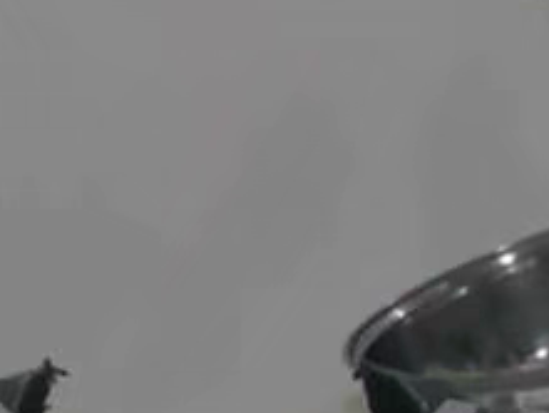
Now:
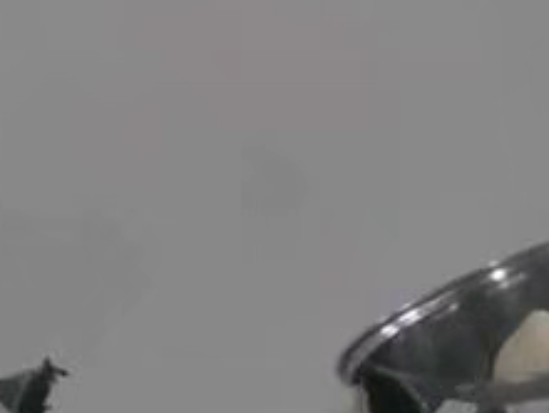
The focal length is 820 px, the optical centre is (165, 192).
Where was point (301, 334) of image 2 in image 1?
[306, 317]
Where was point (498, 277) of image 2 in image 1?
[506, 261]
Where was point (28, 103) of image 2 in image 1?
[32, 83]
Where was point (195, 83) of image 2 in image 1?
[200, 64]
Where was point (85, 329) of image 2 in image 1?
[89, 311]
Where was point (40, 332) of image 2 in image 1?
[44, 313]
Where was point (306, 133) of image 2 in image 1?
[313, 115]
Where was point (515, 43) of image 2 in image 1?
[525, 25]
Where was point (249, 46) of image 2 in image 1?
[256, 26]
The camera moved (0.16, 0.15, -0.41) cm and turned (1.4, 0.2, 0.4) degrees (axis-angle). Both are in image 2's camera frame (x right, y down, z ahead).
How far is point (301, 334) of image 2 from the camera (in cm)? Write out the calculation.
Match in image 1: (306, 317)
Lens distortion: small
With the camera's turn undone = (306, 317) rotated by (-1.4, -0.2, -0.4) degrees = (305, 337)
Parallax in x = 305 − 301 = 4 px, too small to triangulate
Depth by eye ≈ 70.4 cm
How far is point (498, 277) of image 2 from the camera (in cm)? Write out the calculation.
Match in image 1: (506, 261)
Lens distortion: small
With the camera's turn undone = (506, 261) rotated by (-1.4, -0.2, -0.4) degrees = (504, 279)
Parallax in x = 504 − 498 = 6 px, too small to triangulate
Depth by eye ≈ 52.9 cm
